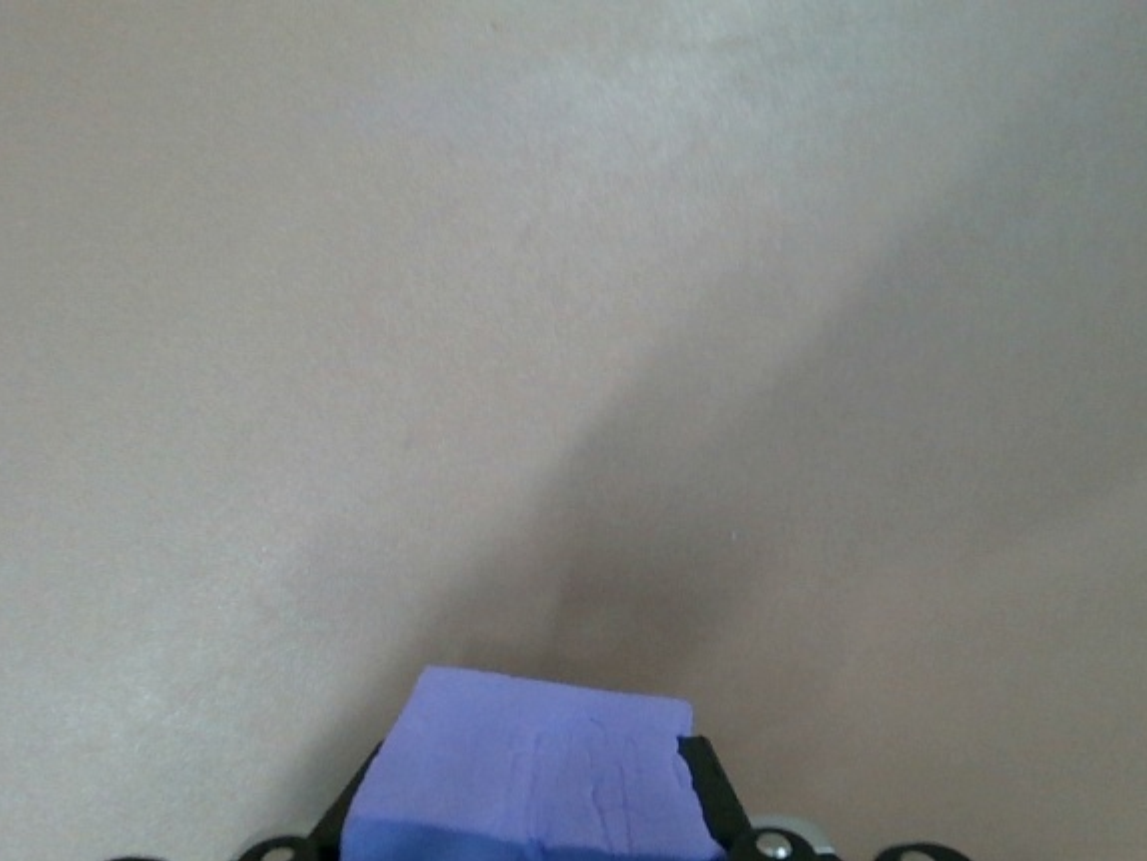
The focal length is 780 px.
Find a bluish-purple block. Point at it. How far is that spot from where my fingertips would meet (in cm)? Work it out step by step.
Where the fingertips would meet: pixel (544, 766), depth ≈ 16.4 cm
Bluish-purple block: pixel (525, 815), depth ≈ 12.4 cm
Forward = object depth − fingertip depth = 12.4 − 16.4 = -4.0 cm
Right of the fingertips ≈ 0.0 cm
Down from the fingertips ≈ -0.6 cm
Total distance = √(forward² + right² + down²) = √((-4.0)² + 0.0² + (-0.6)²) = 4.0 cm
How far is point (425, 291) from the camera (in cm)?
21.5
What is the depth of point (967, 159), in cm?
21.0
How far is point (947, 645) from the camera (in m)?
0.232
